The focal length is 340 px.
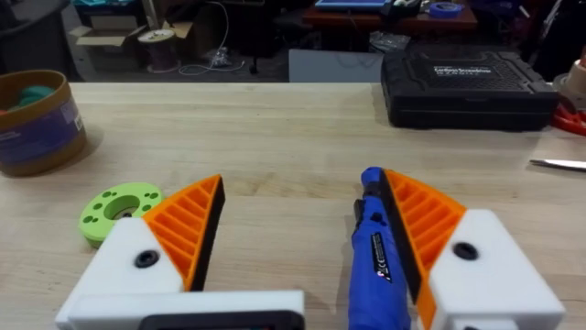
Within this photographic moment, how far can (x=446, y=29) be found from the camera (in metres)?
1.27

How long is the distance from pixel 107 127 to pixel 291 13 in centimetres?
240.7

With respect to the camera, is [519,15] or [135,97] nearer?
[135,97]

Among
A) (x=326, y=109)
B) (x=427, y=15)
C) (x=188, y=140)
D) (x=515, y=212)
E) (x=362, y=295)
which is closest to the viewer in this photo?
(x=362, y=295)

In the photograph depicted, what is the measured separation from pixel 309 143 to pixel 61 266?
326mm

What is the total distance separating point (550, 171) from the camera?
1.394ft

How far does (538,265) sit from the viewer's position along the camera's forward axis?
32.1cm

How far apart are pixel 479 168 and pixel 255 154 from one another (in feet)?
0.98

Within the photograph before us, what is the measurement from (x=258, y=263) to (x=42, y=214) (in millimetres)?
272

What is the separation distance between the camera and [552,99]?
46.5cm

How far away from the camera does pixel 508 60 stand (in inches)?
21.64

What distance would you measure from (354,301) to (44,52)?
60.98 inches

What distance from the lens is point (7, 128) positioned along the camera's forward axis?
1.312ft

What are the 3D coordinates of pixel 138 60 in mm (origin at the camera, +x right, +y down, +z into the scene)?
(-1440, -900, 3041)

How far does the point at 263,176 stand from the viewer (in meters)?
0.44

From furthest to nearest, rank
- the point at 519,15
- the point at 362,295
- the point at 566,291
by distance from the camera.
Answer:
the point at 519,15
the point at 566,291
the point at 362,295

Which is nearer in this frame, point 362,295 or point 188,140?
point 362,295

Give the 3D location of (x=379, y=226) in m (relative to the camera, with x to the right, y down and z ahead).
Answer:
(0.077, 0.063, 0.313)

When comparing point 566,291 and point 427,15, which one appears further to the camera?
point 427,15

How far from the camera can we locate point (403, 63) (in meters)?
0.56

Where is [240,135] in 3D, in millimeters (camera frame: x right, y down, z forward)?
(-87, -38, 514)

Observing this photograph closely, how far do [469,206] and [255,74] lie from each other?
262.0 centimetres

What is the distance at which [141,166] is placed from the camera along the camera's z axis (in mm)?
461
